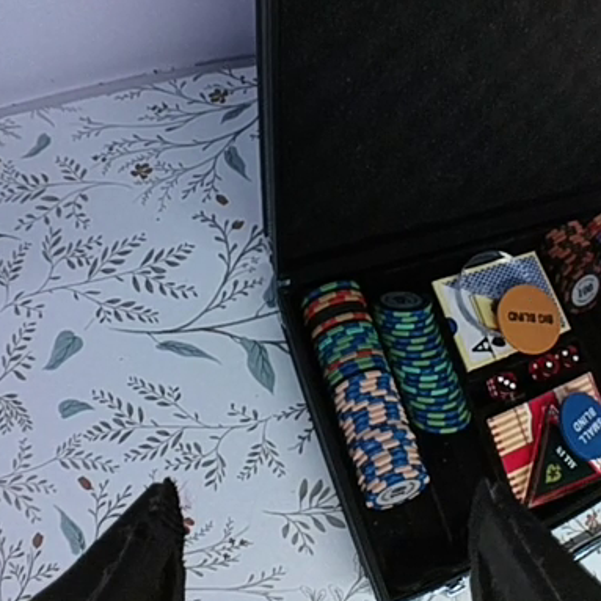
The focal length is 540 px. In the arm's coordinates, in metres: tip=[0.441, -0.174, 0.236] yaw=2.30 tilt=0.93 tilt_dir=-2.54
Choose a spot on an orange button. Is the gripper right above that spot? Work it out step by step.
Orange button: at (531, 319)
Where the gripper would land: (262, 500)
Error right in the picture ≈ 0.169 m
Error up in the picture ≈ 0.110 m
Picture right, in the arm's axes = (cos(yaw), sin(yaw)) = (cos(2.30), sin(2.30)) = (-0.666, 0.746)
Picture up, in the arm's axes = (-sin(yaw), cos(yaw)) = (-0.746, -0.666)
Move = error right * picture right + error up * picture up = 0.169 * (-0.666, 0.746) + 0.110 * (-0.746, -0.666) = (-0.195, 0.053) m
Target = tip + move = (0.441, -0.174) + (-0.195, 0.053) = (0.246, -0.121) m
Distance to move = sqrt((-0.195)^2 + 0.053^2) = 0.202 m
Lined up (within 0.02 m)? 0.202 >= 0.02, so no
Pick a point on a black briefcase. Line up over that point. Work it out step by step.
Black briefcase: at (457, 77)
Where the gripper would land: (262, 500)
Error right in the picture ≈ 0.087 m
Error up in the picture ≈ 0.210 m
Picture right, in the arm's axes = (cos(yaw), sin(yaw)) = (cos(2.30), sin(2.30)) = (-0.666, 0.746)
Picture up, in the arm's axes = (-sin(yaw), cos(yaw)) = (-0.746, -0.666)
Move = error right * picture right + error up * picture up = 0.087 * (-0.666, 0.746) + 0.210 * (-0.746, -0.666) = (-0.215, -0.075) m
Target = tip + move = (0.441, -0.174) + (-0.215, -0.075) = (0.226, -0.249) m
Distance to move = sqrt((-0.215)^2 + (-0.075)^2) = 0.228 m
Lined up before the move (within 0.02 m)? 0.228 >= 0.02, so no
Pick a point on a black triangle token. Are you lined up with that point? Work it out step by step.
Black triangle token: at (554, 460)
Where the gripper would land: (262, 500)
Error right in the picture ≈ 0.182 m
Error up in the picture ≈ 0.017 m
Picture right, in the arm's axes = (cos(yaw), sin(yaw)) = (cos(2.30), sin(2.30)) = (-0.666, 0.746)
Picture up, in the arm's axes = (-sin(yaw), cos(yaw)) = (-0.746, -0.666)
Move = error right * picture right + error up * picture up = 0.182 * (-0.666, 0.746) + 0.017 * (-0.746, -0.666) = (-0.134, 0.124) m
Target = tip + move = (0.441, -0.174) + (-0.134, 0.124) = (0.307, -0.050) m
Distance to move = sqrt((-0.134)^2 + 0.124^2) = 0.183 m
Lined up (within 0.02 m)? 0.183 >= 0.02, so no
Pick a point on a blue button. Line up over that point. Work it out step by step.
Blue button: at (586, 427)
Where the gripper would land: (262, 500)
Error right in the picture ≈ 0.204 m
Error up in the picture ≈ 0.036 m
Picture right, in the arm's axes = (cos(yaw), sin(yaw)) = (cos(2.30), sin(2.30)) = (-0.666, 0.746)
Picture up, in the arm's axes = (-sin(yaw), cos(yaw)) = (-0.746, -0.666)
Move = error right * picture right + error up * picture up = 0.204 * (-0.666, 0.746) + 0.036 * (-0.746, -0.666) = (-0.163, 0.128) m
Target = tip + move = (0.441, -0.174) + (-0.163, 0.128) = (0.278, -0.046) m
Distance to move = sqrt((-0.163)^2 + 0.128^2) = 0.207 m
Lined up before the move (within 0.02 m)? 0.207 >= 0.02, so no
